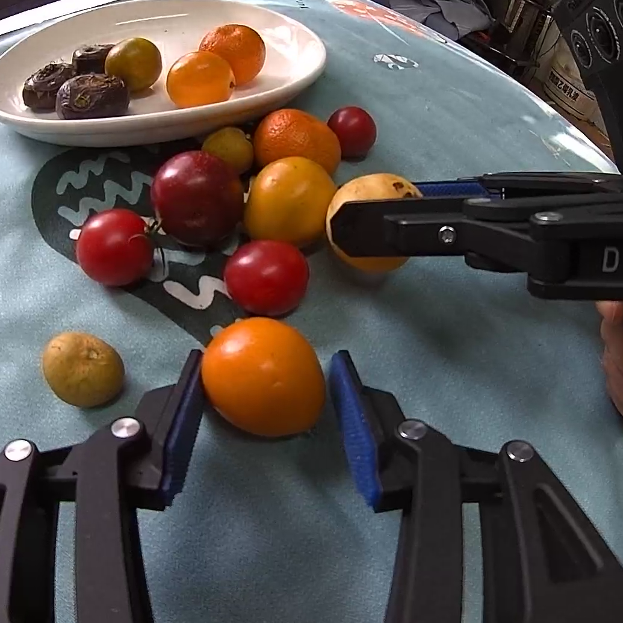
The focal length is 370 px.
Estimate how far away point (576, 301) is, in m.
0.16
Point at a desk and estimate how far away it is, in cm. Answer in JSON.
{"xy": [478, 93], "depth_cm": 30.0}
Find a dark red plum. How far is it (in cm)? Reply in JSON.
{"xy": [196, 198], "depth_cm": 13.8}
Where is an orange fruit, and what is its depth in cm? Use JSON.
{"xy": [262, 376], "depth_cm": 9.7}
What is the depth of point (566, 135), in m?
0.31
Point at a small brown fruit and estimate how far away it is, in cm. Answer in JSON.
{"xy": [81, 369], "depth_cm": 9.9}
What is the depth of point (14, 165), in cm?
17.0
